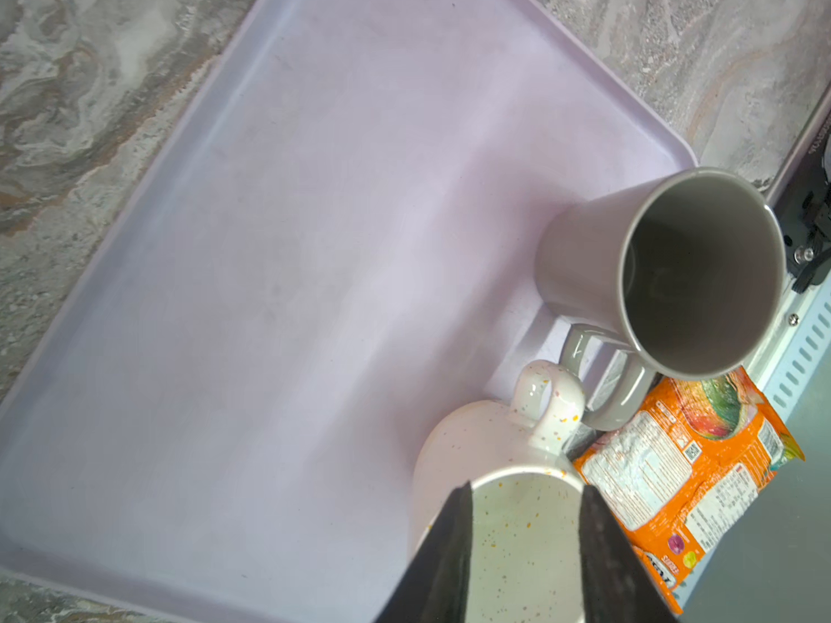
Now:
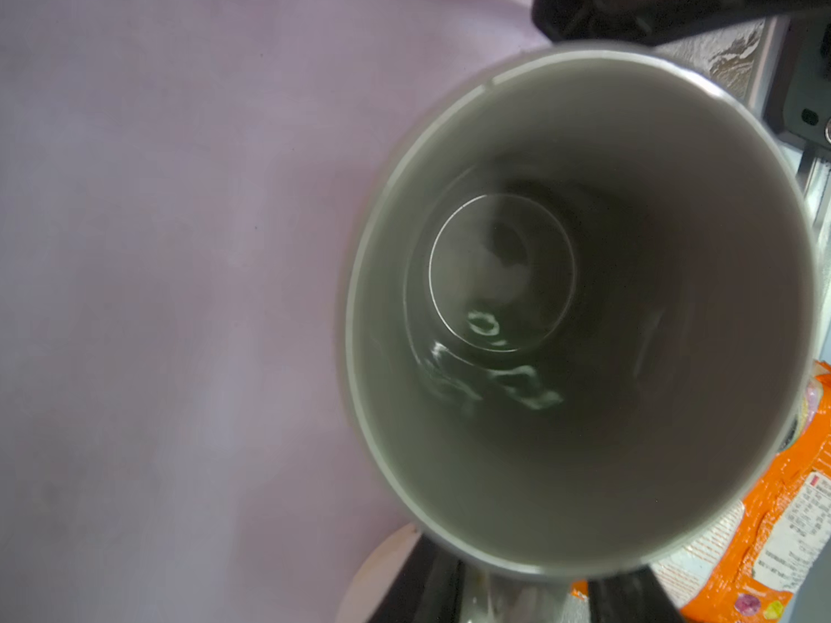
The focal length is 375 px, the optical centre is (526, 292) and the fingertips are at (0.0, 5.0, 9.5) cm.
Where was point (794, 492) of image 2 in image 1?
[724, 473]
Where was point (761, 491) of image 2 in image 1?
[704, 465]
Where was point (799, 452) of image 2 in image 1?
[734, 445]
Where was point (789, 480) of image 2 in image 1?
[723, 463]
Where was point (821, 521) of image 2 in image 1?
[736, 500]
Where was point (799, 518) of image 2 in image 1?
[723, 492]
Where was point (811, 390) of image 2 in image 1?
[751, 405]
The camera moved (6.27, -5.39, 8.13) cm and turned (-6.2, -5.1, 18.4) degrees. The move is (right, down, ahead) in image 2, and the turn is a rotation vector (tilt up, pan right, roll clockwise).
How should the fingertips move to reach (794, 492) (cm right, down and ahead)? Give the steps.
Match in image 1: (724, 473)
Lens distortion: small
Without the rotation = (724, 473) rotated by (6.2, 5.1, -18.4) degrees = (803, 358)
Parallax in y = 358 − 492 = -134 px
Pixels from centre = 358 − 292 = 66 px
Depth = (focal length × move down − pixels from centre × move ahead) ÷ parallax = (375 × (-5.39) − 66 × 8.13) ÷ (-134) = (-2021.25 − 536.58) ÷ (-134) = -2557.83 ÷ (-134) = 19.1 cm
Right of the camera ≈ 13.7 cm
Down from the camera ≈ 9.6 cm
Offset = (right, down, depth) − fingertips = (13.7, 9.6, 19.1) − (0.0, 5.0, 9.5) = (13.7, 4.6, 9.6) cm
Between the fingers? no
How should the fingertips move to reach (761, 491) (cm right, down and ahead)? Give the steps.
Match in image 1: (704, 465)
Lens distortion: small
Without the rotation = (704, 465) rotated by (6.2, 5.1, -18.4) degrees = (780, 356)
Parallax in y = 356 − 491 = -135 px
Pixels from centre = 356 − 292 = 64 px
Depth = (focal length × move down − pixels from centre × move ahead) ÷ parallax = (375 × (-5.39) − 64 × 8.13) ÷ (-135) = (-2021.25 − 520.32) ÷ (-135) = -2541.57 ÷ (-135) = 18.8 cm
Right of the camera ≈ 11.8 cm
Down from the camera ≈ 9.4 cm
Offset = (right, down, depth) − fingertips = (11.8, 9.4, 18.8) − (0.0, 5.0, 9.5) = (11.8, 4.4, 9.3) cm
Between the fingers? no
